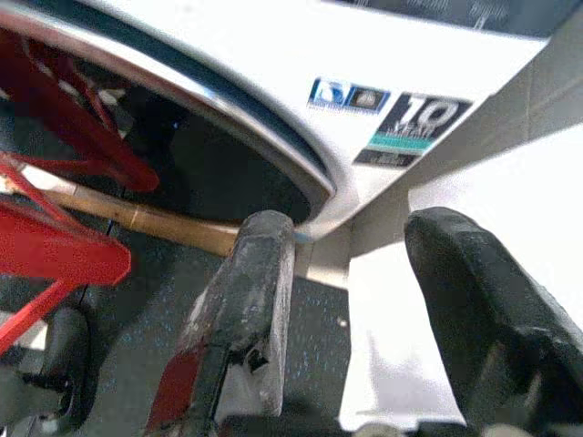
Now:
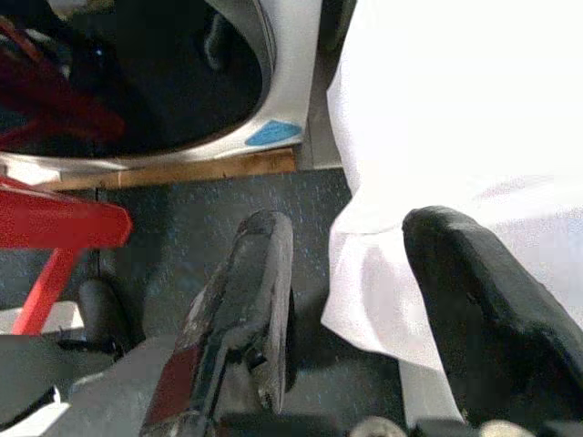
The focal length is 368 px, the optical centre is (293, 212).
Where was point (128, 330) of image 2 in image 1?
[86, 369]
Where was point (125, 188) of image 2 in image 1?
[137, 232]
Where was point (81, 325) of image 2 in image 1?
[41, 347]
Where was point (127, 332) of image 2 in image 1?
[84, 370]
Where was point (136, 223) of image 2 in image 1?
[135, 269]
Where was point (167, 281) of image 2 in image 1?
[141, 334]
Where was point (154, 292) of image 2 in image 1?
[125, 339]
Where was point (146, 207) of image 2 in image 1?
[149, 256]
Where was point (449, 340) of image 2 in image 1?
on the gripper
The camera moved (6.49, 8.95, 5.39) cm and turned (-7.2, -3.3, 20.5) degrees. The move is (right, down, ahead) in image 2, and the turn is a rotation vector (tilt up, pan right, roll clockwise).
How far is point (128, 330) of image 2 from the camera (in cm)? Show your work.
In image 1: (86, 369)
Lens distortion: small
Without the rotation = (86, 369) rotated by (7.2, 3.3, -20.5) degrees = (177, 368)
Shift in x = 177 - 128 = 49 px
Pixels from centre = 177 - 293 = -116 px
Depth = (focal length * move right - pixels from centre * move ahead) / shift = (368 * 6.49 - (-116) * 5.39) / 49 = (2388.32 - (-625.24)) / 49 = 3013.56 / 49 = 61.5 cm
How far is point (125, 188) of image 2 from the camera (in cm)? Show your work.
In image 1: (137, 232)
Lens distortion: small
Without the rotation = (137, 232) rotated by (7.2, 3.3, -20.5) degrees = (170, 235)
Shift in y = 235 - 188 = 47 px
Pixels from centre = 235 - 212 = 23 px
Depth = (focal length * move down - pixels from centre * move ahead) / shift = (368 * 8.95 - 23 * 5.39) / 47 = (3293.6 - 123.97) / 47 = 3169.63 / 47 = 67.4 cm
